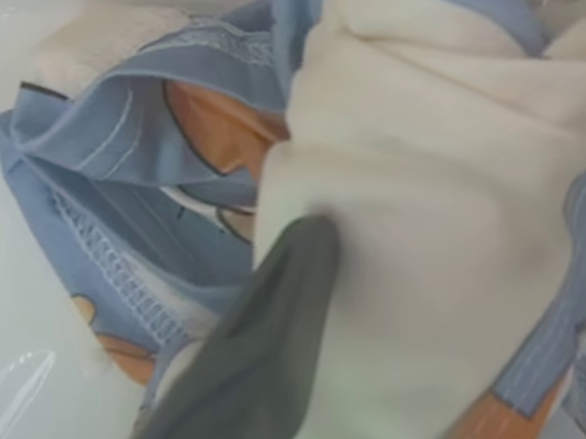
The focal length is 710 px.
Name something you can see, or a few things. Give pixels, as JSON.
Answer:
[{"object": "clothes", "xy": [435, 163]}]

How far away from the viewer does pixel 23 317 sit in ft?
0.82

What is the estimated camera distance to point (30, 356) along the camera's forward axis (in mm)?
249

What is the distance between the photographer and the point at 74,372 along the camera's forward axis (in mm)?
248

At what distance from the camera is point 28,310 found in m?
0.25

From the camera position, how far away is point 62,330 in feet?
0.81
